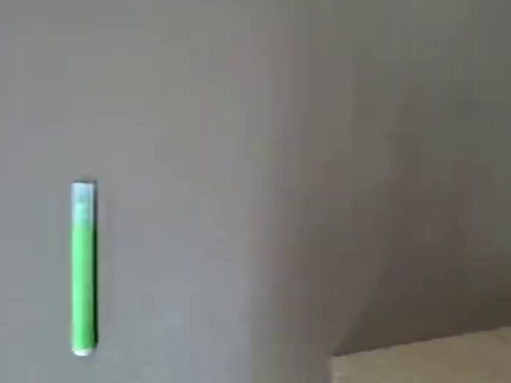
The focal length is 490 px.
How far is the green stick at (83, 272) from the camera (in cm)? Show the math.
True span ≈ 13.1 cm
Edges: (83, 182), (83, 355)
Apparent span = 355 − 182 = 173 px
Depth = focal length × true span ÷ apparent span = 490 × 13.1 ÷ 173 = 37.1 cm
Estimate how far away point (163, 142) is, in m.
0.360
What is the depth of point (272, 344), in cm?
37.9
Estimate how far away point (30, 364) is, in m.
0.369
